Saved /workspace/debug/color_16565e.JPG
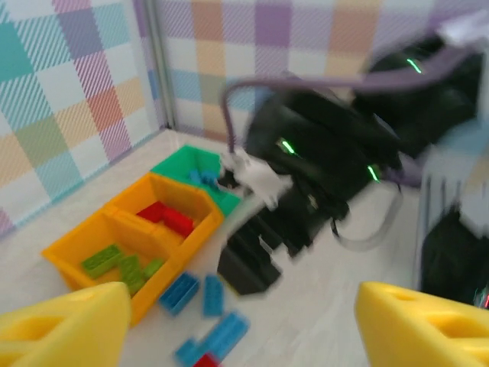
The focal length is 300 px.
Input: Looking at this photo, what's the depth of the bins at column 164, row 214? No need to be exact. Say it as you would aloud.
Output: fifty-eight centimetres
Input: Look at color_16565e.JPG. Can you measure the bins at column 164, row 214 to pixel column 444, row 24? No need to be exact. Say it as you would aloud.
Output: sixty-two centimetres
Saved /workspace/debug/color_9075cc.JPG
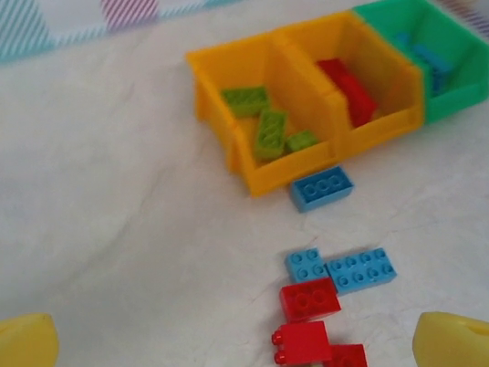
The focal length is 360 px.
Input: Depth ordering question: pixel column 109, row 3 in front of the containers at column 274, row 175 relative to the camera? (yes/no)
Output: no
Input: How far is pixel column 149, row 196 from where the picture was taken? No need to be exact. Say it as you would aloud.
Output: forty centimetres
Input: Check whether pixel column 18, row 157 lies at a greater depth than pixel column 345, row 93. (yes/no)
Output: no
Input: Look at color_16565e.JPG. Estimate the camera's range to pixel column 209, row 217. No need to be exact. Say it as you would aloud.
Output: fifty-five centimetres
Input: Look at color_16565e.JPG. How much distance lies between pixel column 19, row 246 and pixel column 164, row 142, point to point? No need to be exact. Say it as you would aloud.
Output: forty-three centimetres
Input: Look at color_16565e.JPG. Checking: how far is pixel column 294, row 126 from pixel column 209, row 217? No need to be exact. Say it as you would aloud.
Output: thirty-six centimetres
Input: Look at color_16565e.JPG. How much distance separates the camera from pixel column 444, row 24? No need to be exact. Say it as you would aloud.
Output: fifty-four centimetres
